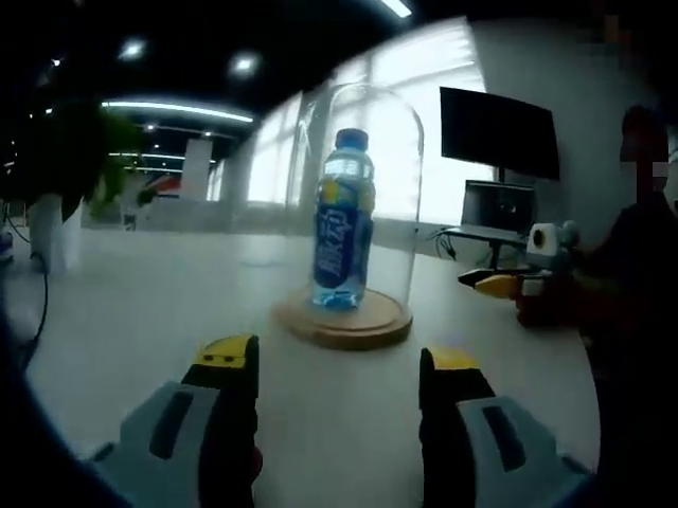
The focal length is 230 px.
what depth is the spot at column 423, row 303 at 349 millimeters
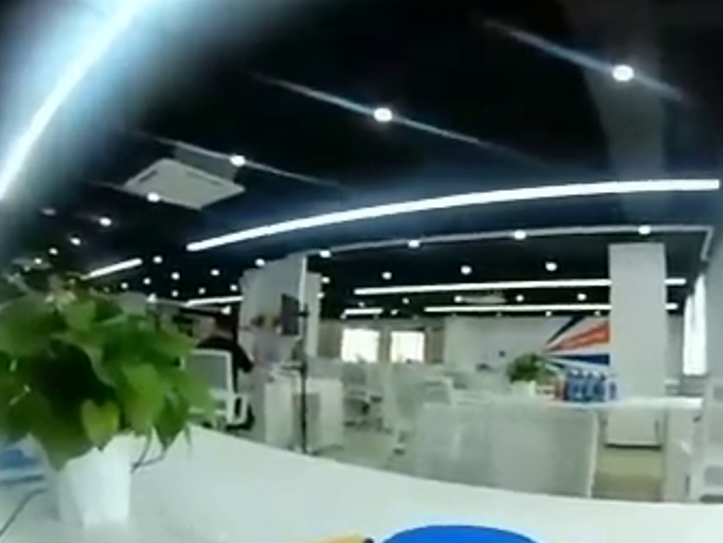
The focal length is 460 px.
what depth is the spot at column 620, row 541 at 469 millimeters
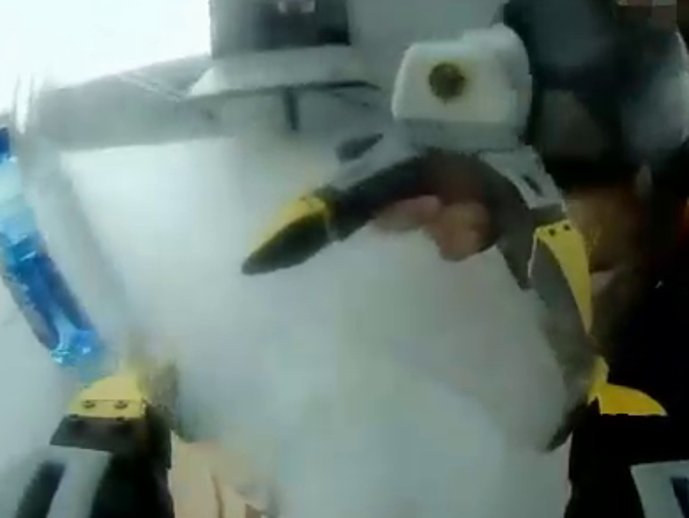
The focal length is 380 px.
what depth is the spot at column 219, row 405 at 257 millimeters
